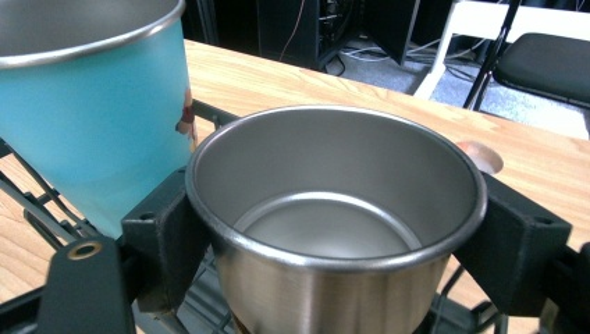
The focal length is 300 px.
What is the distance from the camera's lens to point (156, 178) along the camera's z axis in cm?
13.0

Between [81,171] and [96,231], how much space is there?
8.0cm

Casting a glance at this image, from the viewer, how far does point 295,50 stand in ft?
4.97

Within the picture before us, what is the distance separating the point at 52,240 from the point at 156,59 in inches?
5.95

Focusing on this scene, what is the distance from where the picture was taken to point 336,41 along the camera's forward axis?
72.78 inches

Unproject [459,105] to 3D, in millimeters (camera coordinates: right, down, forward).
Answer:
(819, -305, 1490)

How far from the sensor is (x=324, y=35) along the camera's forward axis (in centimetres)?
178.1

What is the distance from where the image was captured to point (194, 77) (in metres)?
0.41

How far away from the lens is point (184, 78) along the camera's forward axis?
0.417ft

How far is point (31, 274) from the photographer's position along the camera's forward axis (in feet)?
0.67

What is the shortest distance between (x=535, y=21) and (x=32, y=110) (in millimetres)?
1741

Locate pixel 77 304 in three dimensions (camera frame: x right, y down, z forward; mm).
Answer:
(-35, 22, 48)

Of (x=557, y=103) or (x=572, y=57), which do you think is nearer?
(x=572, y=57)

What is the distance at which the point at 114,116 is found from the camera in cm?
10.1

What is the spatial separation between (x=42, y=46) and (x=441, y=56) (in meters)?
1.81

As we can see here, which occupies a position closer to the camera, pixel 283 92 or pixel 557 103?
pixel 283 92

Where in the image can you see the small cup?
(333, 215)

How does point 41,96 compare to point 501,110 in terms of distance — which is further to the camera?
point 501,110
